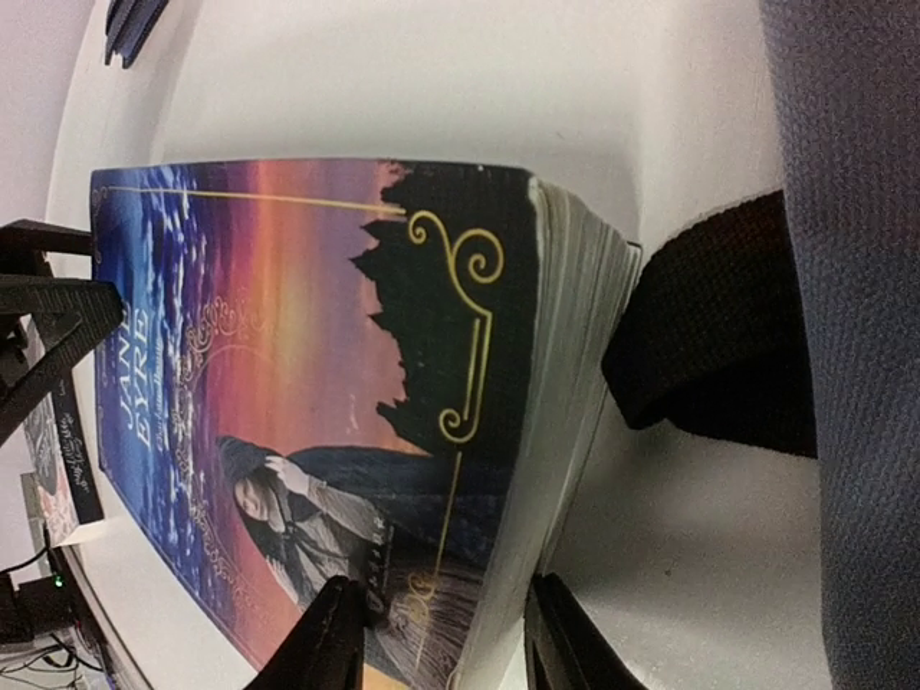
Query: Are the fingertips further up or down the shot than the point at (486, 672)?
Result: Up.
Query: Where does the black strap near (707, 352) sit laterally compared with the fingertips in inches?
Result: Right by 1.5 inches.
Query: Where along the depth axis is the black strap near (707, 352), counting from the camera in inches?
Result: 2.8 inches.
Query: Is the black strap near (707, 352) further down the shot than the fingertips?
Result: No.
